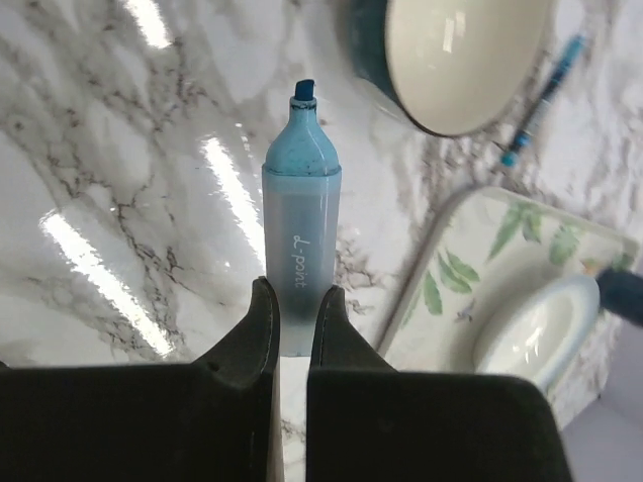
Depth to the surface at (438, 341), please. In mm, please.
Looks like 409 millimeters.
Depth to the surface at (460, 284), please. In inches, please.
About 15.2 inches.
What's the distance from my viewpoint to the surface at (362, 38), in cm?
The camera is 20.8 centimeters from the surface at (362, 38).
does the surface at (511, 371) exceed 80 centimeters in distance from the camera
no
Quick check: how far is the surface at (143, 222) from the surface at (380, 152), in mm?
Roughly 160 millimeters.
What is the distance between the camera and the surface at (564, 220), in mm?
Estimated at 436 millimeters.
